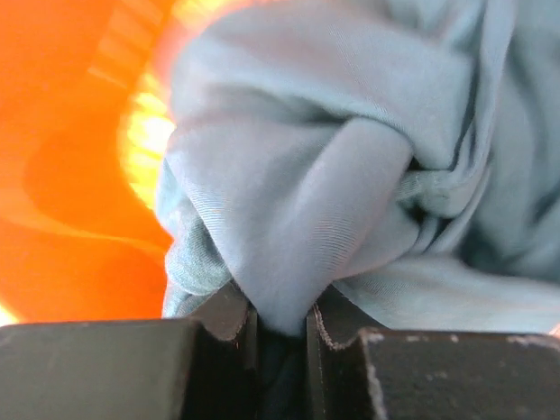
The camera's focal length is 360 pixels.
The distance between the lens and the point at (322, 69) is 0.133 meters.
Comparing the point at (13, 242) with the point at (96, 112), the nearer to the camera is the point at (13, 242).
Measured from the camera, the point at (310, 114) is 0.133 meters away.
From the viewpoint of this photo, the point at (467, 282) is 0.147 meters away.
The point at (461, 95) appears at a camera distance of 0.135 meters.
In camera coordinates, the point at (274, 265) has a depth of 0.099 meters.
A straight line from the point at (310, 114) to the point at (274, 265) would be 0.062 meters long.
